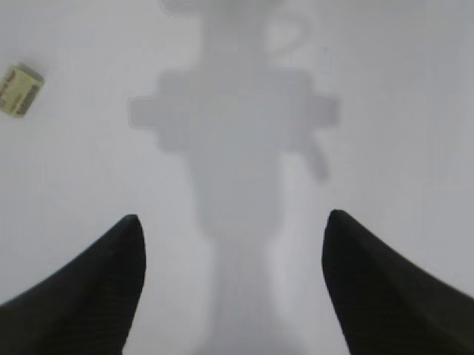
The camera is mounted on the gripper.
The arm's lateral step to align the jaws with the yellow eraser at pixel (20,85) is 140 millimetres to the left.
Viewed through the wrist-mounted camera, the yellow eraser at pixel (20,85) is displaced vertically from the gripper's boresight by 20 millimetres up.
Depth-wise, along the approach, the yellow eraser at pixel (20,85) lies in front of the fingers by 148 millimetres.
